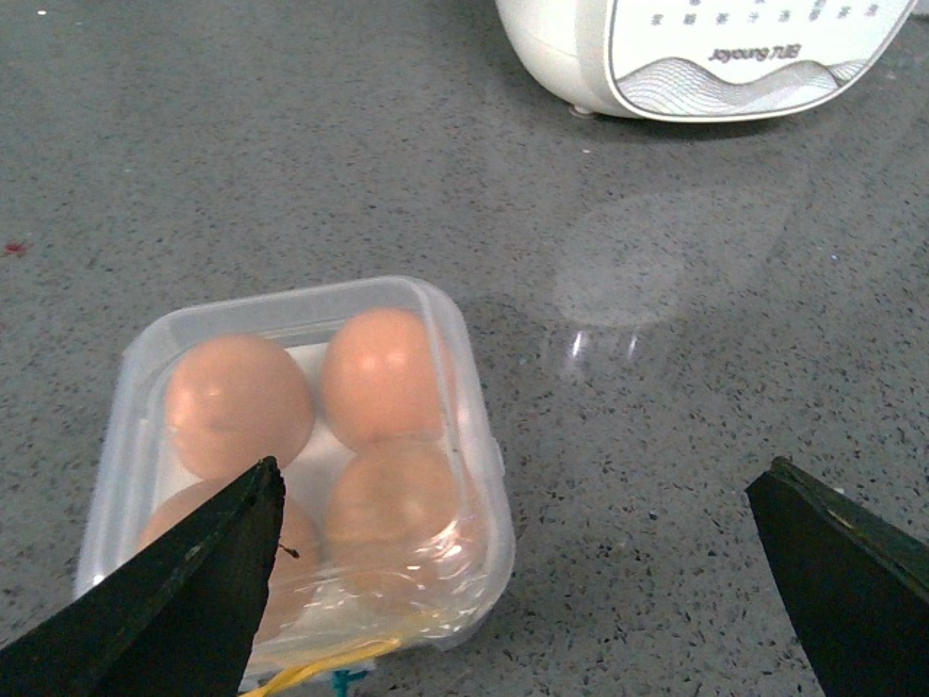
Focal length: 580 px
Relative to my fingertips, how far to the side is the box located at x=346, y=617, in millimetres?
left 35
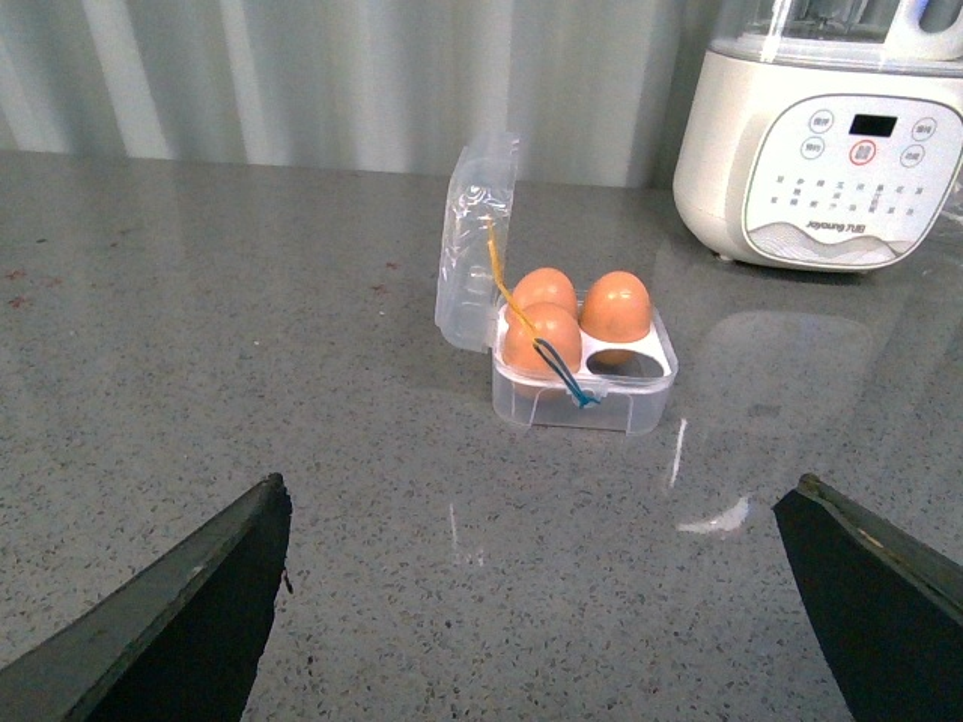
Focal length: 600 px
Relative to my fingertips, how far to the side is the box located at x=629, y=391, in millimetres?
right 69
